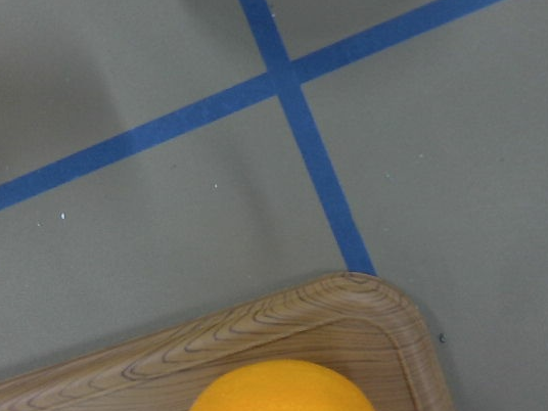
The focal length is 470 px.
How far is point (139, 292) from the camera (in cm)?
20.0
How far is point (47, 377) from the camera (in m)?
0.196
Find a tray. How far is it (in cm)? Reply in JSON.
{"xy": [125, 396], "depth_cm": 18.8}
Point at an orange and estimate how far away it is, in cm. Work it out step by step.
Position in the image: (279, 402)
Edges: (194, 403), (370, 403)
Size in the image = 370 - 194 = 176 px
Actual size ≈ 5.8 cm
Depth = focal length × actual size / size in the image = 470 × 5.8 / 176 = 15.5 cm
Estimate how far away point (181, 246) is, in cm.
19.8
